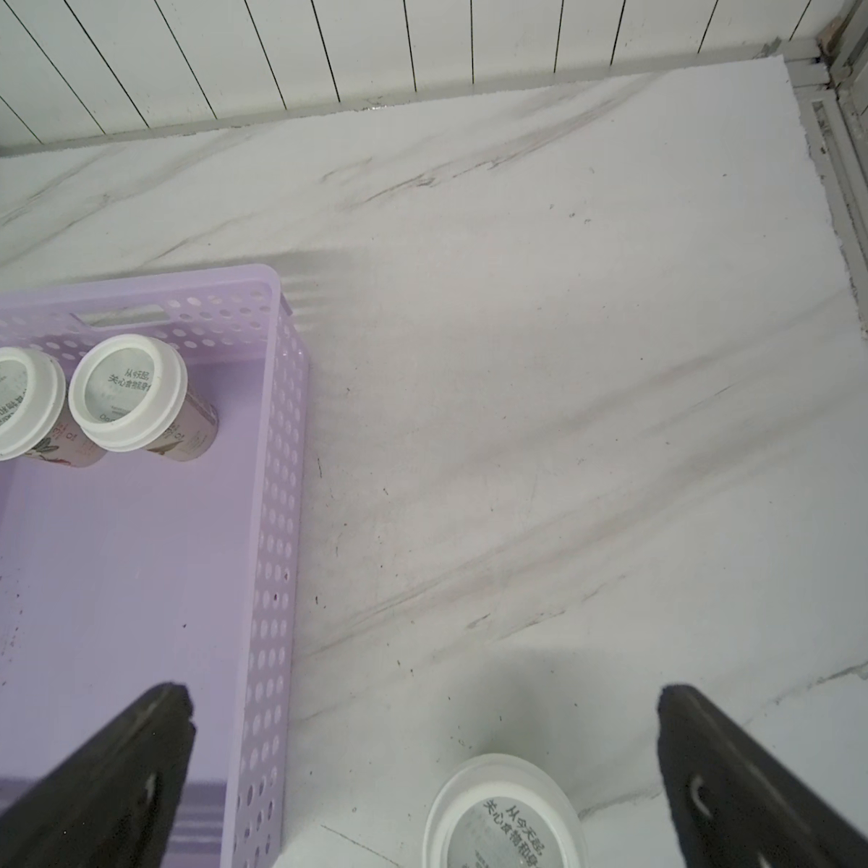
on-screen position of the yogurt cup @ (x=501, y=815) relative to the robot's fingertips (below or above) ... below
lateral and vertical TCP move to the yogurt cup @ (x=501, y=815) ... 3 centimetres right, then 15 centimetres down
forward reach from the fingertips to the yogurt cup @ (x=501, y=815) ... 6 centimetres
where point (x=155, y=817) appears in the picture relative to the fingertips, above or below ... below
